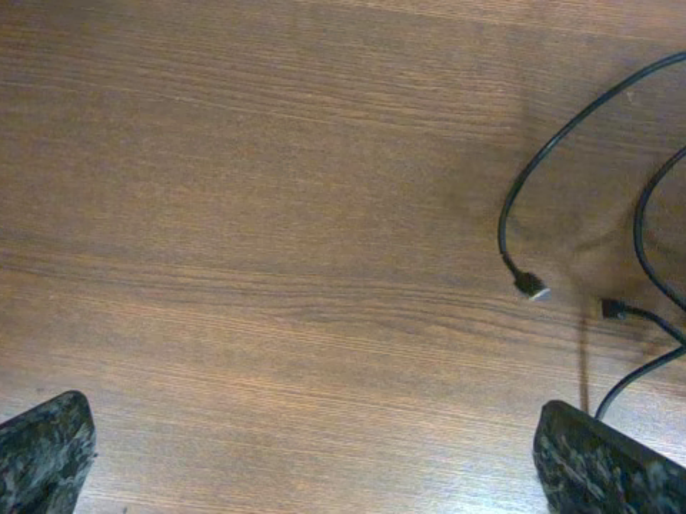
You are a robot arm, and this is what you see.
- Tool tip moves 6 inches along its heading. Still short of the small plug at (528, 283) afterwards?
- yes
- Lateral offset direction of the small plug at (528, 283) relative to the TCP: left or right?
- To line up with the small plug at (528, 283), the gripper must shift right.
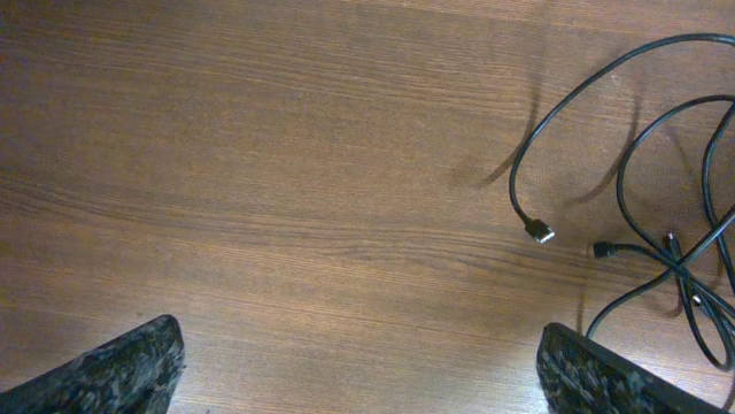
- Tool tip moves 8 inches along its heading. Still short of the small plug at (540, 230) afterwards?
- yes
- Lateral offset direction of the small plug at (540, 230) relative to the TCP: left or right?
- To line up with the small plug at (540, 230), the gripper must shift right.
